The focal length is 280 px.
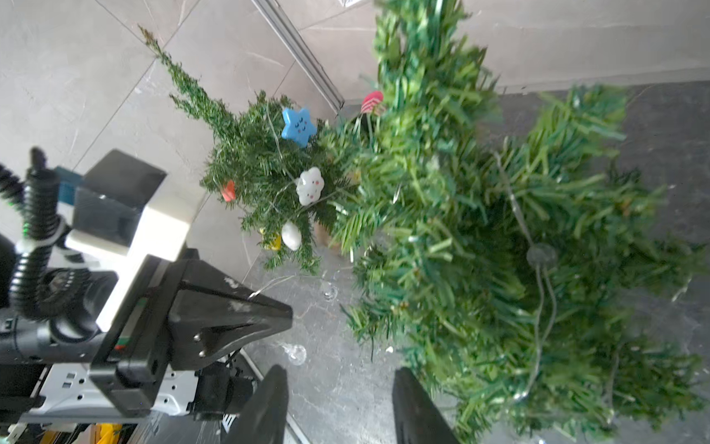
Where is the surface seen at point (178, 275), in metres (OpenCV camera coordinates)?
(-0.124, 0.035, 0.188)

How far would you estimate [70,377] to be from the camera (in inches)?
11.66

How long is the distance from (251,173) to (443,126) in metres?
0.35

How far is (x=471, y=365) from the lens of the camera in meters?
0.17

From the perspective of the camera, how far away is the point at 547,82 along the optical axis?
20.76 inches

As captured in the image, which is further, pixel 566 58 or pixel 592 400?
pixel 566 58

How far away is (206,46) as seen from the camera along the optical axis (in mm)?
649

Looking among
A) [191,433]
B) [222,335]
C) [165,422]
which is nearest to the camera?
[222,335]

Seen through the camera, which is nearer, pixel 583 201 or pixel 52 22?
pixel 583 201

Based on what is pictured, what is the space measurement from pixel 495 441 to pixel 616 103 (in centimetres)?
36.6

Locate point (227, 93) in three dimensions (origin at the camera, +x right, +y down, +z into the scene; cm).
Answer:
(-33.3, -31.4, 70.5)

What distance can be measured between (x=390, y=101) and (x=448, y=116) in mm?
28

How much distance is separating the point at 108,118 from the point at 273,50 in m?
0.43

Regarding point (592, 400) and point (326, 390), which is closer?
point (592, 400)

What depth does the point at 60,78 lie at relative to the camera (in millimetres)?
494

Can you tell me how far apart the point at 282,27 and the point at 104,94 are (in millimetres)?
447

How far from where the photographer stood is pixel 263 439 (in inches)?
2.67

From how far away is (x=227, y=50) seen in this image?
68.1 cm

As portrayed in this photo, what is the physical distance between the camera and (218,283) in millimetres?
198

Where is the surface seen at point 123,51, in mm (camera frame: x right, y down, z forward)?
(-478, -328, 547)

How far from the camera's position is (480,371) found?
170 mm

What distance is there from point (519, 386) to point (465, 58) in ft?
0.51

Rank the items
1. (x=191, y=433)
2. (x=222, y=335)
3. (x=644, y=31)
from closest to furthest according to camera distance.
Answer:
(x=222, y=335), (x=644, y=31), (x=191, y=433)
